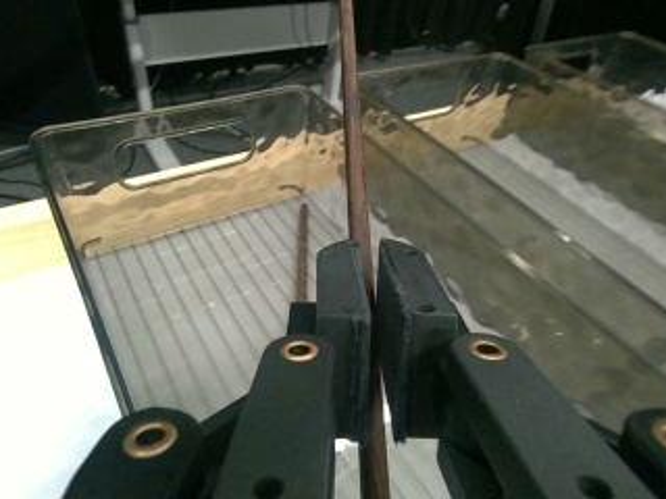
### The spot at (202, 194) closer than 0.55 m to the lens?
yes

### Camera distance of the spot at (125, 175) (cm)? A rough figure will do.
Estimated at 26 cm.

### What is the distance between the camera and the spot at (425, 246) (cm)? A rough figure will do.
I'd say 23 cm.

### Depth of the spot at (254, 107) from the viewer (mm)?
About 273 mm.

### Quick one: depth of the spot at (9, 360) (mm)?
Looks like 209 mm.

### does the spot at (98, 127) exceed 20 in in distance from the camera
no

